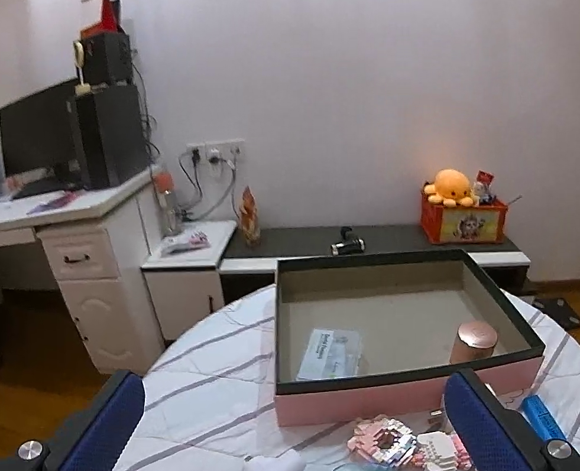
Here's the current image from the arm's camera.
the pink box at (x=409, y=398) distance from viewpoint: 0.31 m
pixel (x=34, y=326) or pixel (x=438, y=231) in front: Pixel (x=438, y=231)
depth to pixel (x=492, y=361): 0.30 m
